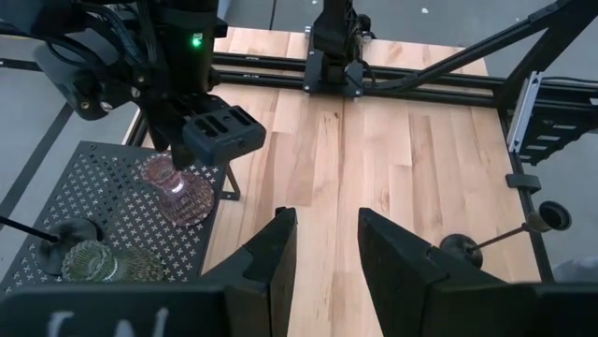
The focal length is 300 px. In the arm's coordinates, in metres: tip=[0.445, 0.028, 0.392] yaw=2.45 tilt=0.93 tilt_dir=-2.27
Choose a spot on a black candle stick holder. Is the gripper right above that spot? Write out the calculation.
Black candle stick holder: at (73, 230)
Going straight down, the gripper lands at: (306, 332)
Offset right in the image ~ -0.280 m
Offset up in the image ~ 0.090 m
Image right, in the arm's axes = (cos(yaw), sin(yaw)) = (cos(2.45), sin(2.45)) = (-0.770, 0.638)
Image up, in the arm's axes = (-sin(yaw), cos(yaw)) = (-0.638, -0.770)
Move = offset right * image right + offset up * image up = -0.280 * (-0.770, 0.638) + 0.090 * (-0.638, -0.770) = (0.158, -0.248) m
Goal = tip + move = (0.445, 0.028) + (0.158, -0.248) = (0.603, -0.220) m
Distance to move = sqrt(0.158**2 + (-0.248)**2) = 0.294 m
Lined up (within 0.02 m)? 0.294 >= 0.02, so no
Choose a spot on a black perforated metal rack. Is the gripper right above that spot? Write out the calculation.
Black perforated metal rack: at (103, 193)
Going straight down, the gripper lands at: (306, 332)
Offset right in the image ~ -0.270 m
Offset up in the image ~ 0.147 m
Image right, in the arm's axes = (cos(yaw), sin(yaw)) = (cos(2.45), sin(2.45)) = (-0.770, 0.638)
Image up, in the arm's axes = (-sin(yaw), cos(yaw)) = (-0.638, -0.770)
Move = offset right * image right + offset up * image up = -0.270 * (-0.770, 0.638) + 0.147 * (-0.638, -0.770) = (0.114, -0.285) m
Goal = tip + move = (0.445, 0.028) + (0.114, -0.285) = (0.559, -0.257) m
Distance to move = sqrt(0.114**2 + (-0.285)**2) = 0.307 m
Lined up (within 0.02 m)? 0.307 >= 0.02, so no
